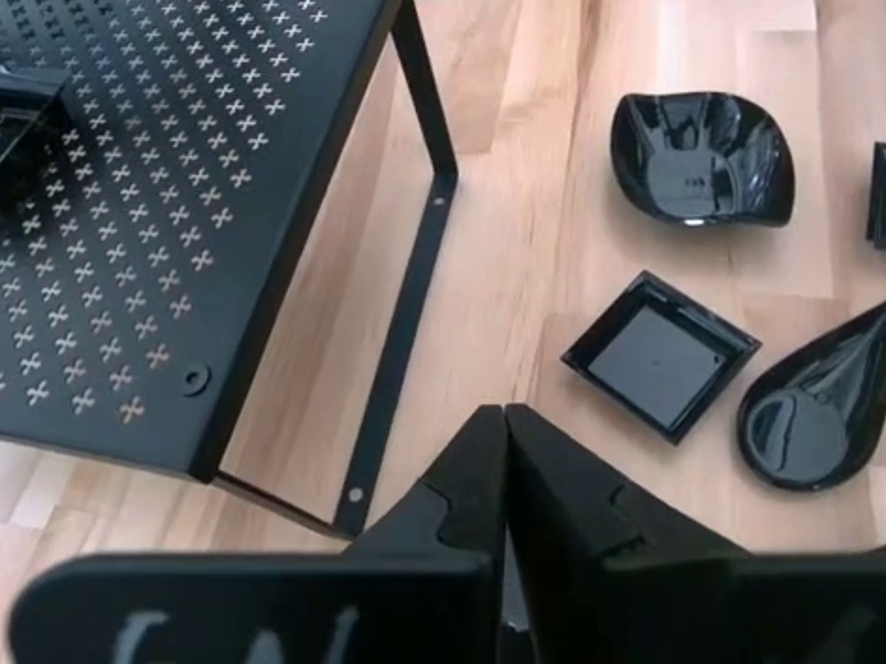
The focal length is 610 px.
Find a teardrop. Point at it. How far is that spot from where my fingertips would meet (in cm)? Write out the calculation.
Where the fingertips would meet: at (508, 438), depth ≈ 11.0 cm
Teardrop: at (824, 394), depth ≈ 25.2 cm
Ahead = object depth - fingertip depth = 25.2 - 11.0 = 14.2 cm
Right of the fingertips ≈ 14.5 cm
Down from the fingertips ≈ 0.7 cm
Straight-line distance = √(ahead² + right² + down²) = √(14.2² + 14.5² + 0.7²) = 20.3 cm
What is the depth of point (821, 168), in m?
0.32
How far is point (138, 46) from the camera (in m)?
0.24
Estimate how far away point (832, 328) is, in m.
0.28
